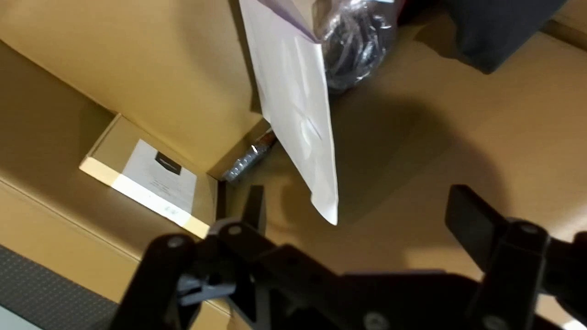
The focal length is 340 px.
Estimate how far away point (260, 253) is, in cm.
10.0
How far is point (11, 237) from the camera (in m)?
0.433
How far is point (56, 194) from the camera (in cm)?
44.1
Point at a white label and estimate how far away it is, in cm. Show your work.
Location: (153, 181)
Edge pixels: (127, 163), (192, 203)
Span in pixels = sqrt((192 - 127)^2 + (203 - 163)^2) = 76 px
Real span: about 12.5 cm
Distance = focal length * real span / span in pixels = 340 * 12.5 / 76 = 55.9 cm
